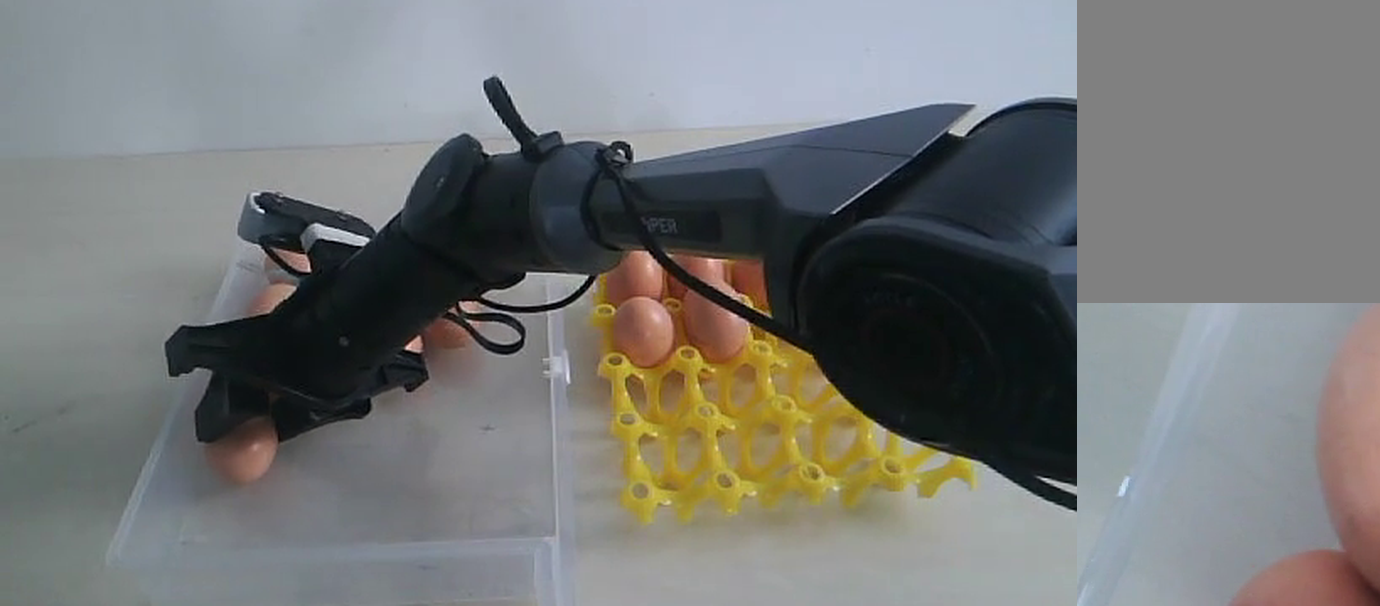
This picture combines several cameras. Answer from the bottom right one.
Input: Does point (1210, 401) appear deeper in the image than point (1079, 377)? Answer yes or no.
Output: no
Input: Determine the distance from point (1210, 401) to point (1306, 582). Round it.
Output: 9 cm
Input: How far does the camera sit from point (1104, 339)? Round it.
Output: 23 cm
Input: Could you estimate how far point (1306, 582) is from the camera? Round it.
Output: 11 cm
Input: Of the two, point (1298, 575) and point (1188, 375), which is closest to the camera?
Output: point (1298, 575)
